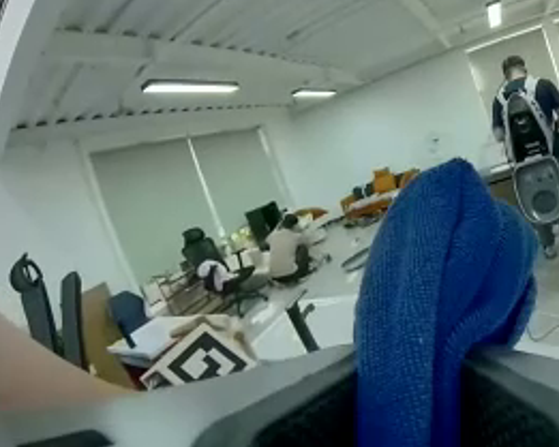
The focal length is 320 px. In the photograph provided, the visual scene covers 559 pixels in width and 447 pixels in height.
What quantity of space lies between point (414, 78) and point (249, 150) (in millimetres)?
3092

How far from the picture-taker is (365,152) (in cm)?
546.1

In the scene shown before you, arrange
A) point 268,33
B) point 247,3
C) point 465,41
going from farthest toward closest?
point 465,41 > point 268,33 > point 247,3

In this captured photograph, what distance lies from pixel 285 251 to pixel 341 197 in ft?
6.685

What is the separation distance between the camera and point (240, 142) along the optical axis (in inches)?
224.56

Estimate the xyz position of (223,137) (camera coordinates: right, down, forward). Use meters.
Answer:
(-0.959, -1.385, 5.535)

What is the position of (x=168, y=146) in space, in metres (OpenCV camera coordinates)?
(-1.724, -1.116, 5.116)

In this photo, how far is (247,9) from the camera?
2.717 m

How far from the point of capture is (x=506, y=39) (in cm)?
363.1

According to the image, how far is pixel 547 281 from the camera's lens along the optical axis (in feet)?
5.561

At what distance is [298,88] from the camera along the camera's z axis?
490.6cm

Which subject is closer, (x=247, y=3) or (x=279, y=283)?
(x=247, y=3)

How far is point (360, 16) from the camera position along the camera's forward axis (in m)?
3.241

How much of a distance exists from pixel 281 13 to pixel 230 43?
0.709m

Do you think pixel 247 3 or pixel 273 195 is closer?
pixel 247 3

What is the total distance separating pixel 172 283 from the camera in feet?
15.562

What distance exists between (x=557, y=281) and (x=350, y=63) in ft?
14.363

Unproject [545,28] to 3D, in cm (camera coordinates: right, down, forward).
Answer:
(379.9, -303.8, 320.1)

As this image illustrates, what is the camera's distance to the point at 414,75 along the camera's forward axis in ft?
15.177

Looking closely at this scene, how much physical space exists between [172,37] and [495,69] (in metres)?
4.517

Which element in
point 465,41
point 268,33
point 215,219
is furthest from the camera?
point 215,219

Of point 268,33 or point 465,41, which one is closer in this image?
point 268,33

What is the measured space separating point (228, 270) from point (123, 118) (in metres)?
2.501
